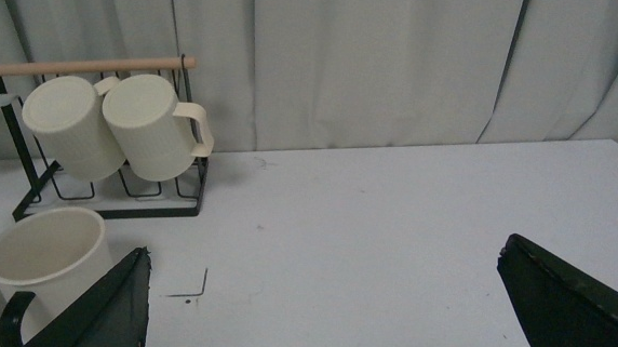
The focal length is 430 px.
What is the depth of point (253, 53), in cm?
54.8
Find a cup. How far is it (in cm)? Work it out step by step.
Position in the image: (146, 116)
Edge pixels: (133, 75), (185, 170)
Size in pixels = √((185 - 133)² + (170 - 75)²) = 108 px
Actual size ≈ 11.6 cm
Depth = focal length · actual size / size in pixels = 430 · 11.6 / 108 = 46.2 cm
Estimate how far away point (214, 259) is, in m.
0.461
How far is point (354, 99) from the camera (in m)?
0.599
